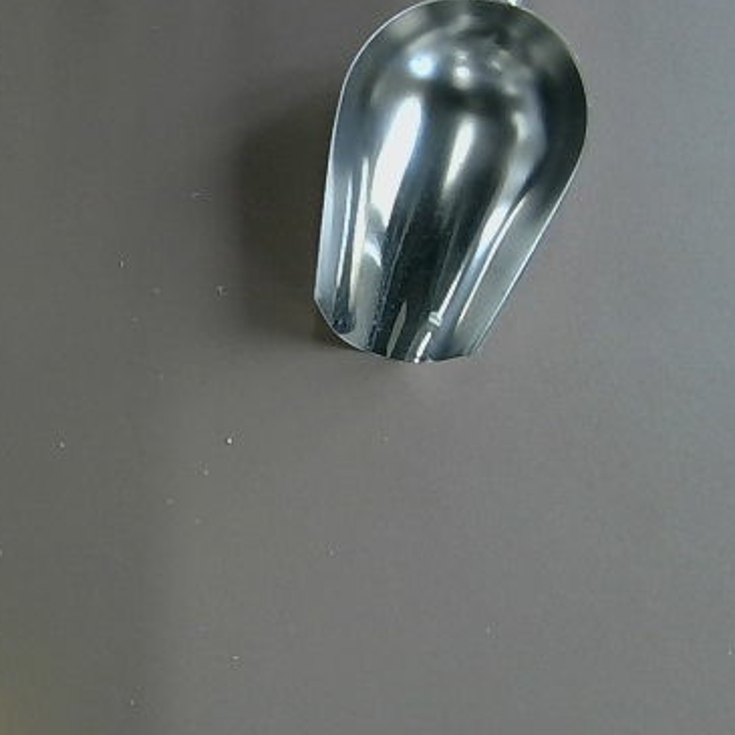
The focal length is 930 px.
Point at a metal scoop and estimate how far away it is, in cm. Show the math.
Position in the image: (460, 121)
Endpoints: (389, 21), (584, 119)
Span in the image = √((584 − 389)² + (119 − 21)²) = 218 px
True span ≈ 8.4 cm
Distance from the camera = focal length × true span / span in the image = 930 × 8.4 / 218 = 35.8 cm
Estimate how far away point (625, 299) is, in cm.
39.3
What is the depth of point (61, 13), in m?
0.414
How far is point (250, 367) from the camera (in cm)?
39.2
